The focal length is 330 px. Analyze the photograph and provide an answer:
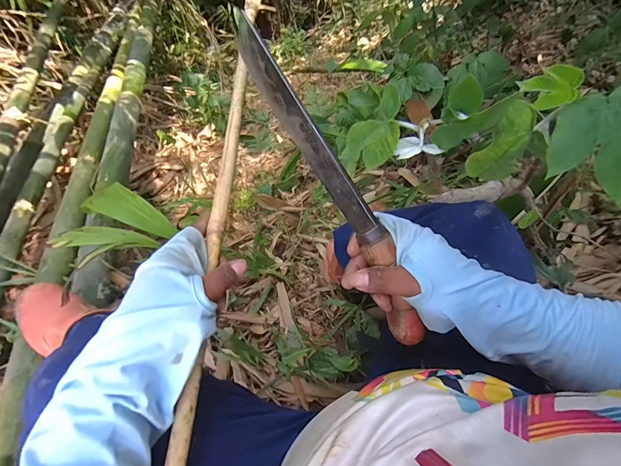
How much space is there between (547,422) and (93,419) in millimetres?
290

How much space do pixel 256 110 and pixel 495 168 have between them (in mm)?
2451

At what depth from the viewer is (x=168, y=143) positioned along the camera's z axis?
1.74 meters

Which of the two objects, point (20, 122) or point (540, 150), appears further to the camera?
point (20, 122)

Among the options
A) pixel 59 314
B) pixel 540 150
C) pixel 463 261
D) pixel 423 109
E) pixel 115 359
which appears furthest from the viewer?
pixel 423 109

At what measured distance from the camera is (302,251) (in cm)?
90.9

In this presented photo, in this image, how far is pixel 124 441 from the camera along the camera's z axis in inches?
9.33

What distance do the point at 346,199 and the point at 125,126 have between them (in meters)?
1.23

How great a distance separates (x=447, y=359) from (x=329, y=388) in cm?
29.6

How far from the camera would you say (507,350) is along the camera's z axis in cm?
31.0

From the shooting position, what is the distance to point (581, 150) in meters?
0.20

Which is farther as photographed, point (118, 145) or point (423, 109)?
point (118, 145)

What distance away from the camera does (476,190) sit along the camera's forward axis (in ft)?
1.03

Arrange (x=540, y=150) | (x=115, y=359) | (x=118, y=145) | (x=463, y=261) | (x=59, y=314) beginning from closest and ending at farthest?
(x=540, y=150)
(x=115, y=359)
(x=463, y=261)
(x=59, y=314)
(x=118, y=145)

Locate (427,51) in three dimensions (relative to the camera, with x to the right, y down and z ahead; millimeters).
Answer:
(320, -494, 876)

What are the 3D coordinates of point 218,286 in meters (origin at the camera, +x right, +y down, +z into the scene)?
(-0.081, 0.047, 0.299)

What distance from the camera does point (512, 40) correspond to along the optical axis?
5.469 feet

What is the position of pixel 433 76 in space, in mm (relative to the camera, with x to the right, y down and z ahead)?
(285, -361, 744)

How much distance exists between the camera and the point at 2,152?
115.9cm

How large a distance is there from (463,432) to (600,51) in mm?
1755

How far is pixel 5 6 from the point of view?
199.9cm

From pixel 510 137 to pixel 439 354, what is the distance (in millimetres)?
265
